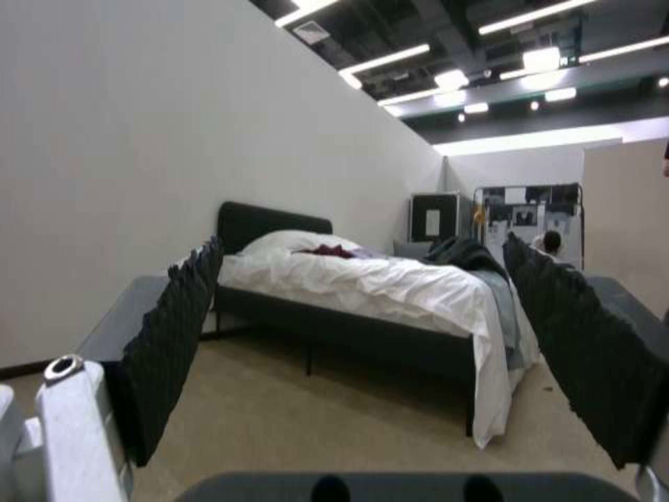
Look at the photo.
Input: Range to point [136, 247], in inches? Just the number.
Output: 90.1
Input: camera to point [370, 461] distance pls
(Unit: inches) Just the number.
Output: 52.5
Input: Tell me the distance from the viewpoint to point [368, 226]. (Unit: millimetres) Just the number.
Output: 4630
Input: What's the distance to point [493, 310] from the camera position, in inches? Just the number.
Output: 60.6
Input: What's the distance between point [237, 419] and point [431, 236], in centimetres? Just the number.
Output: 438.3
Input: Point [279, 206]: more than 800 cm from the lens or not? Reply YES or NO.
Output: NO
